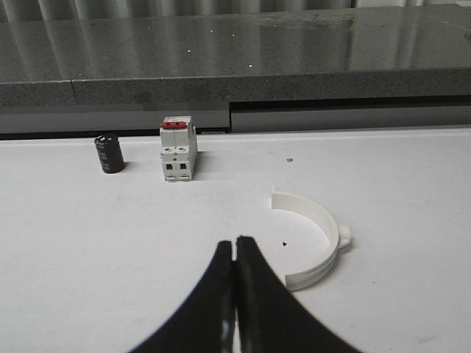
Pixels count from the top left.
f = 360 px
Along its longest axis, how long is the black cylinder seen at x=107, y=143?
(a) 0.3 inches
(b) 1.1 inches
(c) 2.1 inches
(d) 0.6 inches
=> c
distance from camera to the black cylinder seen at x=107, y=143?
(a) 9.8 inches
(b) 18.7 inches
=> b
